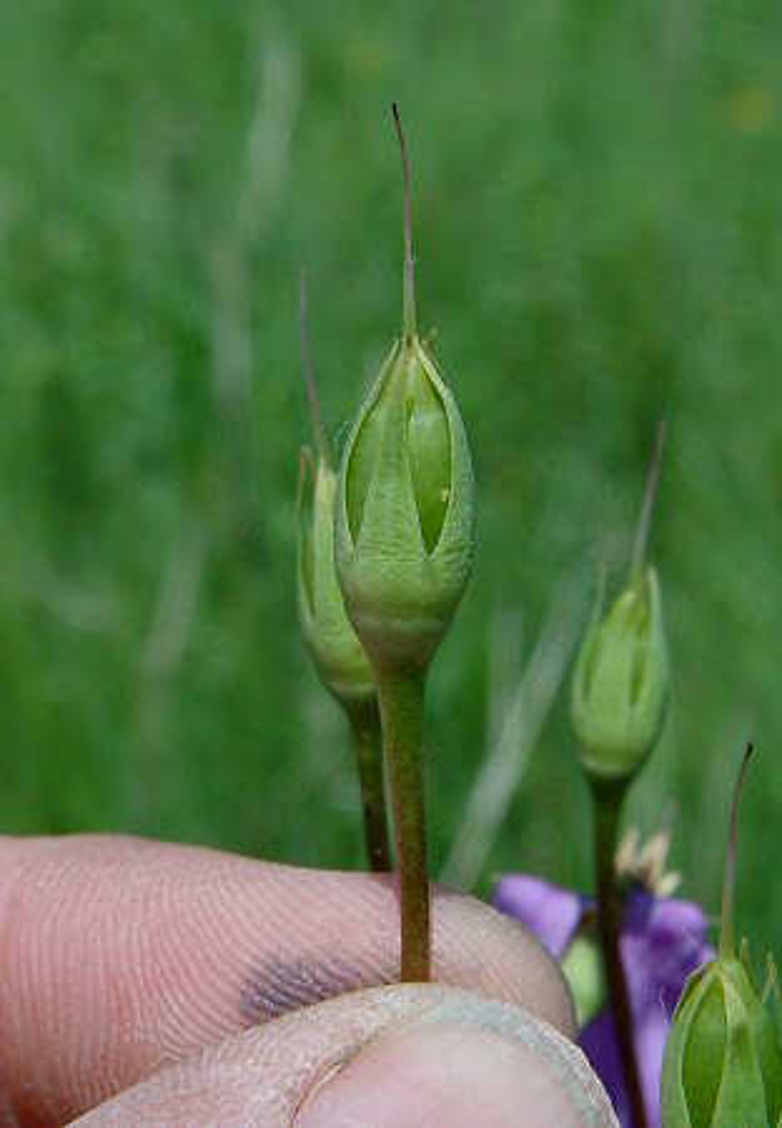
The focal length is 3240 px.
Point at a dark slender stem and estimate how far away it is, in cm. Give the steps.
Position in the image: (407, 813)
Edge pixels: (399, 670), (417, 981)
Size in pixels = sqrt((417 - 399)**2 + (981 - 670)**2) = 312 px
True size ~ 1.5 cm
Depth = focal length * true size / size in pixels = 3240 * 1.5 / 312 = 15.6 cm
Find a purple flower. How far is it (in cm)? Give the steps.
Position in the image: (645, 966)
Edge pixels: (537, 878), (657, 1124)
Size in pixels = sqrt((657 - 537)**2 + (1124 - 878)**2) = 274 px
True size ~ 1.7 cm
Depth = focal length * true size / size in pixels = 3240 * 1.7 / 274 = 20.1 cm
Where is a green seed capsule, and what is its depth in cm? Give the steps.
Position in the image: (327, 590)
Edge pixels: (304, 452), (349, 708)
Size in pixels = sqrt((349 - 304)**2 + (708 - 452)**2) = 260 px
True size ~ 1.4 cm
Depth = focal length * true size / size in pixels = 3240 * 1.4 / 260 = 17.4 cm
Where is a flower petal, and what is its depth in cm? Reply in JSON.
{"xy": [542, 908], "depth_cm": 20.3}
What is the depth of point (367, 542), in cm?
15.4
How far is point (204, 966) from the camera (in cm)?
20.5
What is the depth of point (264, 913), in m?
0.204
